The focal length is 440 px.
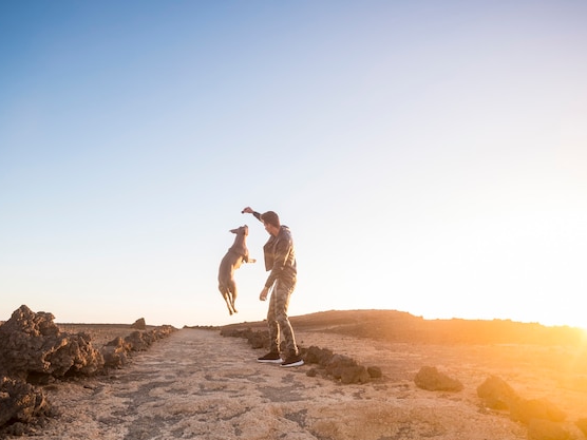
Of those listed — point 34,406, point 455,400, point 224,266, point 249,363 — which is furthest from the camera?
point 224,266

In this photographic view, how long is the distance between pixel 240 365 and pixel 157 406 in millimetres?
2897

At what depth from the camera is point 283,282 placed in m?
7.23

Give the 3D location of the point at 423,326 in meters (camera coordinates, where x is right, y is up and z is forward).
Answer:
(4.76, -3.91, 16.18)

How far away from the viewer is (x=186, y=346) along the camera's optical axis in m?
11.1

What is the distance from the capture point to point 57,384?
4.98 metres

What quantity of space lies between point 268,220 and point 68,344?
3541mm

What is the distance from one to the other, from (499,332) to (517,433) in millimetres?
11018

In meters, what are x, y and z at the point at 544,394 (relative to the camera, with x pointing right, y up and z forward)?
(2.66, -1.86, 4.74)

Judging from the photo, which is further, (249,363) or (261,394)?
(249,363)

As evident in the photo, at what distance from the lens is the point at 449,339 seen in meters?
11.6

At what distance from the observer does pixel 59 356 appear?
518 cm

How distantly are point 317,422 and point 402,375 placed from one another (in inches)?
107

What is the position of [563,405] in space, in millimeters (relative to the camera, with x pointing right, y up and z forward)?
(2553, -1765, 4226)

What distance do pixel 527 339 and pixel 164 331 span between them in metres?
12.7

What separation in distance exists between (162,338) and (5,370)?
9.87m

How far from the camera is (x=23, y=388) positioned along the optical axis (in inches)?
145

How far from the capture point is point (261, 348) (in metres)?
10.1

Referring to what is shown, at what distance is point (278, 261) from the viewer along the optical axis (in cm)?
714

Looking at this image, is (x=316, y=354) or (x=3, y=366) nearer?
(x=3, y=366)

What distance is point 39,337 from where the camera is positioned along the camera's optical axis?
17.0 ft

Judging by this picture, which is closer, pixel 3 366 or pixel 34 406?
pixel 34 406

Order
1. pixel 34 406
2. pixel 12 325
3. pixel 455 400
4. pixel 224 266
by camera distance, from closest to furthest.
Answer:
pixel 34 406 < pixel 455 400 < pixel 12 325 < pixel 224 266
